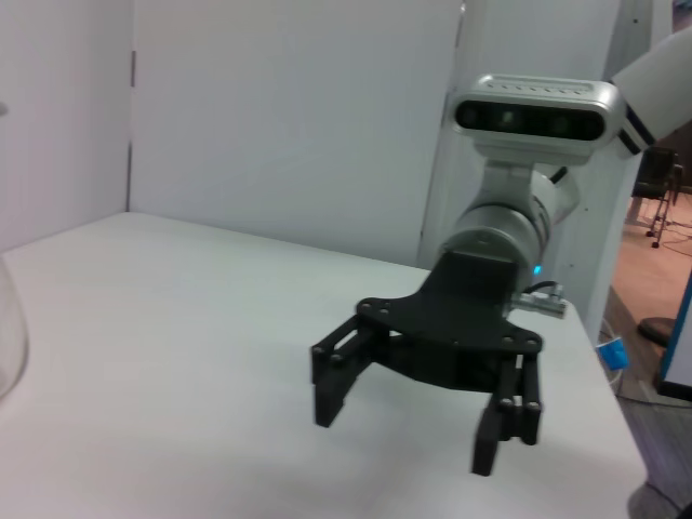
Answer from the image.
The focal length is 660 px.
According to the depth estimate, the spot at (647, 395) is 2344 mm from the camera.
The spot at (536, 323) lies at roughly 694 mm from the camera.
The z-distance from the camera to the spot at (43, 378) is 449 mm.
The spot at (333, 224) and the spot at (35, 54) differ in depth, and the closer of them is the spot at (35, 54).
